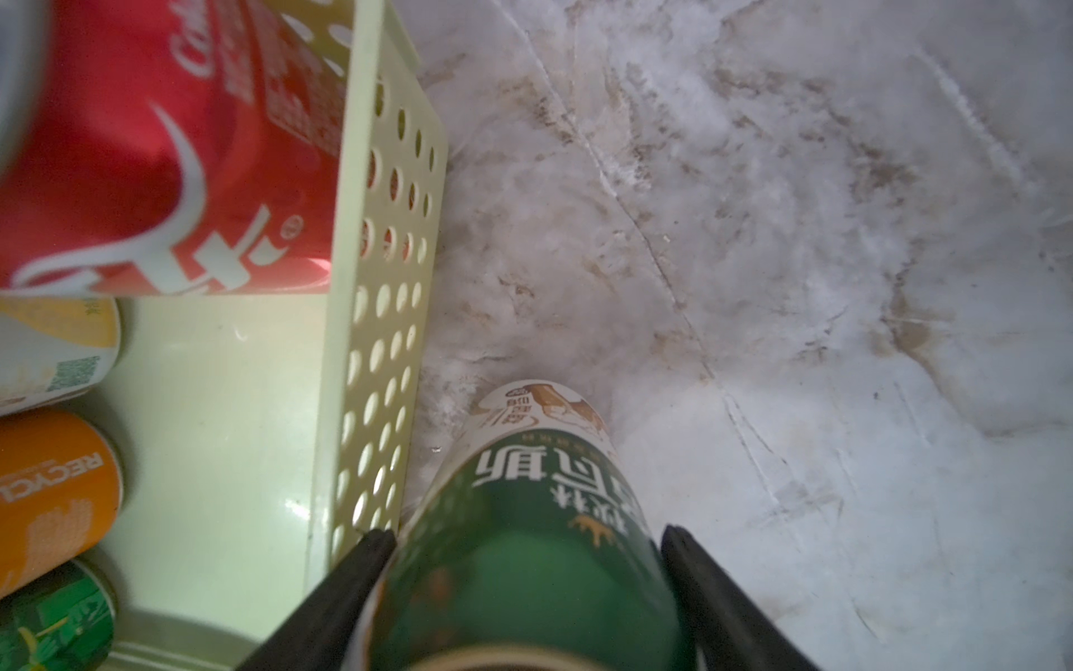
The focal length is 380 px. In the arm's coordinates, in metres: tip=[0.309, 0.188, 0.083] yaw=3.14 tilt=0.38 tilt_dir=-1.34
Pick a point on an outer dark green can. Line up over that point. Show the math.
Outer dark green can: pixel (540, 464)
Where the gripper would land: (545, 442)
Gap right in the picture ≈ 0.003 m
Gap up in the picture ≈ 0.025 m, after correcting for the viewing angle (in raw pixels, the point is below the landing spot)
Picture right, in the arm's axes = (cos(yaw), sin(yaw)) = (cos(3.14), sin(3.14)) = (-1.000, 0.002)
Picture up, in the arm's axes = (-sin(yaw), cos(yaw)) = (-0.002, -1.000)
Move = gap right × picture right + gap up × picture up = 0.003 × (-1.000, 0.002) + 0.025 × (-0.002, -1.000) = (-0.003, -0.025) m
New position = tip + move = (0.309, 0.188) + (-0.003, -0.025) = (0.306, 0.163) m
Length of the move = √((-0.003)² + (-0.025)²) = 0.025 m
Already lined up (within 0.02 m)? 0.025 ≥ 0.02, so no
